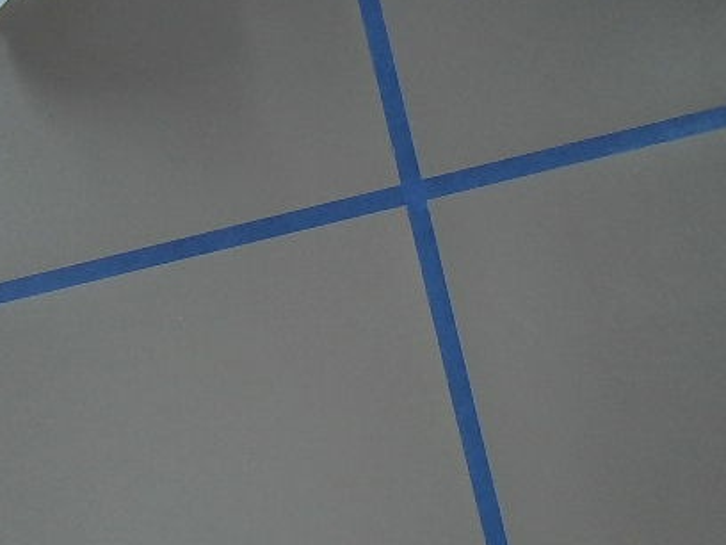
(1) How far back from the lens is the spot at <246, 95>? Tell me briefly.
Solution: The spot at <246, 95> has a depth from the camera of 0.400 meters.
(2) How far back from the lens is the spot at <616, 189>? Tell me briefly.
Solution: The spot at <616, 189> has a depth from the camera of 0.398 meters.
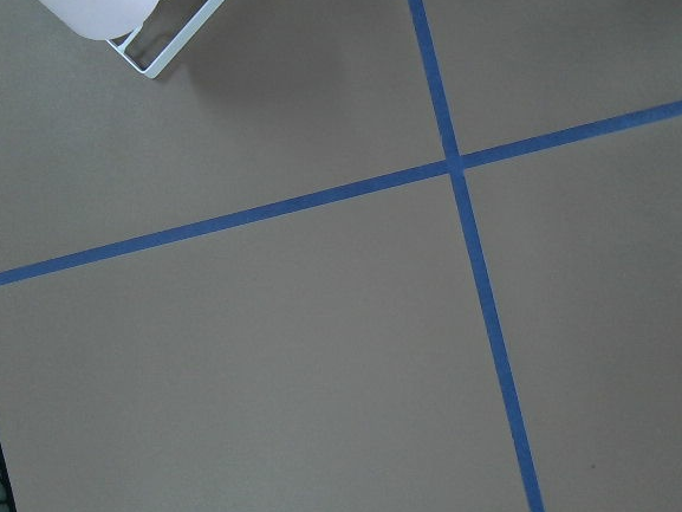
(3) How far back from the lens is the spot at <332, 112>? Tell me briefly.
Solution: The spot at <332, 112> has a depth from the camera of 0.402 meters.
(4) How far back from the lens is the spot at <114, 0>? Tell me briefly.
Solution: The spot at <114, 0> has a depth from the camera of 0.304 meters.
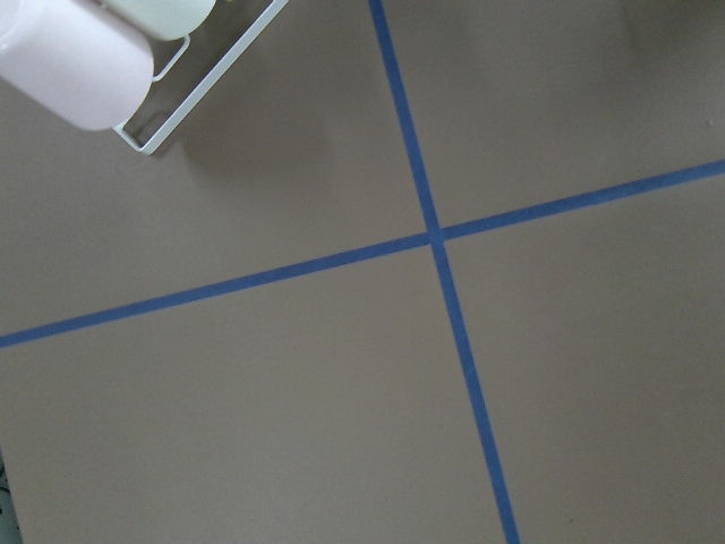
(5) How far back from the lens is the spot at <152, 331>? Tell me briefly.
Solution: The spot at <152, 331> has a depth from the camera of 0.425 meters.
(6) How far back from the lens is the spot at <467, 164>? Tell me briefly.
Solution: The spot at <467, 164> has a depth from the camera of 0.392 meters.
